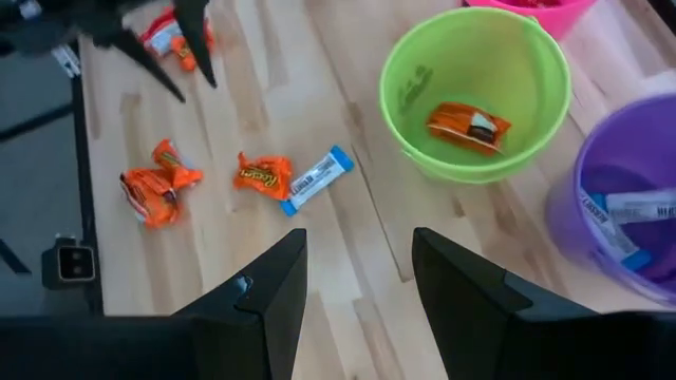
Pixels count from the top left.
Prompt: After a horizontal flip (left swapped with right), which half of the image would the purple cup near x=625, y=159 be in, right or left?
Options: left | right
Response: left

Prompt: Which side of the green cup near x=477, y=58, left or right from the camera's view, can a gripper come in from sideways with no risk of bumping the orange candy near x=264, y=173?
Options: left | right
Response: right

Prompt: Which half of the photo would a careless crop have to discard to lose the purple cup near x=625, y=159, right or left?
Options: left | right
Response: right

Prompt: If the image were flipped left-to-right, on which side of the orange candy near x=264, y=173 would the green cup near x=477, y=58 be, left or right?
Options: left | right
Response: left

